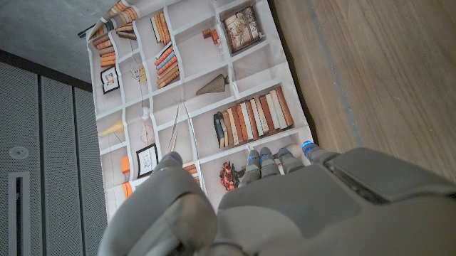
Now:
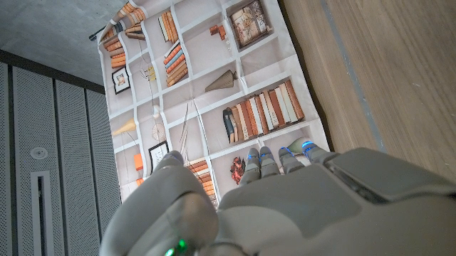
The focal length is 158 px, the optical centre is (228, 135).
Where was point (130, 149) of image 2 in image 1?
[116, 151]
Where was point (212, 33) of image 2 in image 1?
[205, 37]
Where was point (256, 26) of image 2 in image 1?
[248, 32]
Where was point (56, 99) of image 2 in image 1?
[41, 97]
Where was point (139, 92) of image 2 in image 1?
[128, 93]
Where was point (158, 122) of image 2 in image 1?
[147, 124]
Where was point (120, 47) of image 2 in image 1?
[110, 46]
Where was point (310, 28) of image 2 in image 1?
[300, 36]
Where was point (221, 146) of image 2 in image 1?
[211, 151]
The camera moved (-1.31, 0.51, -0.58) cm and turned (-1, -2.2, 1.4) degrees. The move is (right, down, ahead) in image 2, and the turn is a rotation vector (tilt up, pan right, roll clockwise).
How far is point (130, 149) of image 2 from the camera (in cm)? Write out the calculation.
In image 1: (116, 151)
Lens distortion: small
With the camera's turn undone = (116, 151) rotated by (1, 2.2, -1.4) degrees = (125, 150)
Shift in x = 125 − 130 = -5 px, too small to triangulate
Estimated depth ≈ 70.3 cm
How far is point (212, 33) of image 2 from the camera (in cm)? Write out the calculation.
In image 1: (205, 37)
Lens distortion: small, but non-square pixels can throw off triangulation
Estimated depth ≈ 63.4 cm
